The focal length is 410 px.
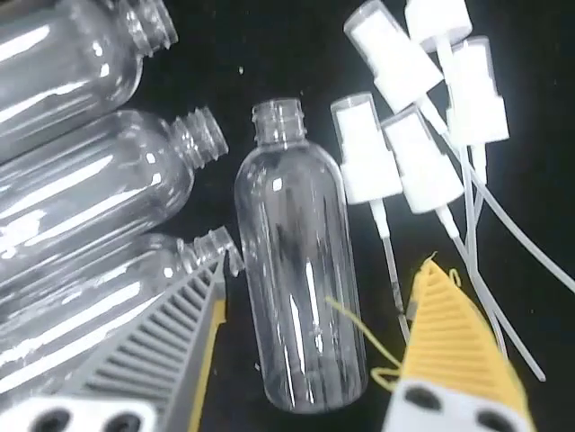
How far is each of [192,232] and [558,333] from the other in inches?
7.10

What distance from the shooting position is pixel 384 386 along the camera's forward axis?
19.0 centimetres

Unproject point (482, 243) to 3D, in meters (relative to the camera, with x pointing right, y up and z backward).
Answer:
(0.096, -0.015, -0.191)

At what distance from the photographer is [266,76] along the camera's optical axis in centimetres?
17.6

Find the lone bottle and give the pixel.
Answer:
(301, 298)

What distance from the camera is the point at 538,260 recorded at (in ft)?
0.639

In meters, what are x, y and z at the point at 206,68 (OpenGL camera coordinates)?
(-0.030, 0.060, -0.174)

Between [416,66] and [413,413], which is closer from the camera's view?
[413,413]

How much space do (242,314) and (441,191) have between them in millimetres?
102

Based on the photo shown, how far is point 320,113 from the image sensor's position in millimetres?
180

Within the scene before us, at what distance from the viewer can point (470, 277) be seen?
7.52 inches

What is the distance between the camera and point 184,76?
0.173m

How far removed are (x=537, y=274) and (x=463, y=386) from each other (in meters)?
0.143

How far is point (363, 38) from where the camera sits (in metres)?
0.177

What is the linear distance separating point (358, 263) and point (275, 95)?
3.27 inches

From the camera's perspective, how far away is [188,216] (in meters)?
0.178

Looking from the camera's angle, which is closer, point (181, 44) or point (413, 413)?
point (413, 413)

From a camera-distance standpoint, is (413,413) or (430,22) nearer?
(413,413)
